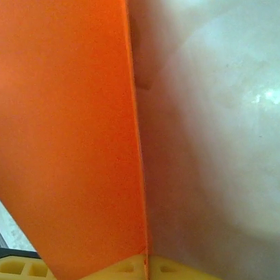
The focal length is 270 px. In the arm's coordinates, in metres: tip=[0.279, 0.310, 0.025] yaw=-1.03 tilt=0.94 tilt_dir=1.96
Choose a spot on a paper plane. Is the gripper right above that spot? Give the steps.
Paper plane: at (62, 137)
Spot straight below the gripper: (175, 254)
Offset right in the picture ~ -0.039 m
Offset up in the picture ~ 0.041 m
Picture right, in the arm's axes = (cos(yaw), sin(yaw)) = (cos(-1.03), sin(-1.03)) = (0.515, -0.857)
Picture up, in the arm's axes = (-sin(yaw), cos(yaw)) = (0.857, 0.515)
Move = offset right * picture right + offset up * picture up = -0.039 * (0.515, -0.857) + 0.041 * (0.857, 0.515) = (0.015, 0.055) m
Target = tip + move = (0.279, 0.310) + (0.015, 0.055) = (0.294, 0.365) m
Length of the move = sqrt(0.015**2 + 0.055**2) = 0.057 m
Lined up (within 0.02 m)? 0.057 >= 0.02, so no
